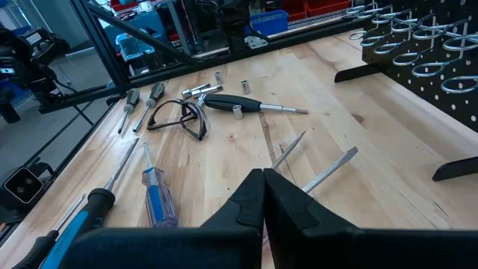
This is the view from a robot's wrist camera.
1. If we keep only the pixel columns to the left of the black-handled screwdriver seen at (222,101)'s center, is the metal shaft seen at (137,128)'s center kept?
yes
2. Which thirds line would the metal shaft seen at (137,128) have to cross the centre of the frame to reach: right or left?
right
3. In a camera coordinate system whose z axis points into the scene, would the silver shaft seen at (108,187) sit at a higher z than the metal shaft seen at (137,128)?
no
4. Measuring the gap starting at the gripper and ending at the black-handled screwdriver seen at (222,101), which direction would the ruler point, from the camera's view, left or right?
left
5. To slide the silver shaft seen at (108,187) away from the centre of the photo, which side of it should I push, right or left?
right
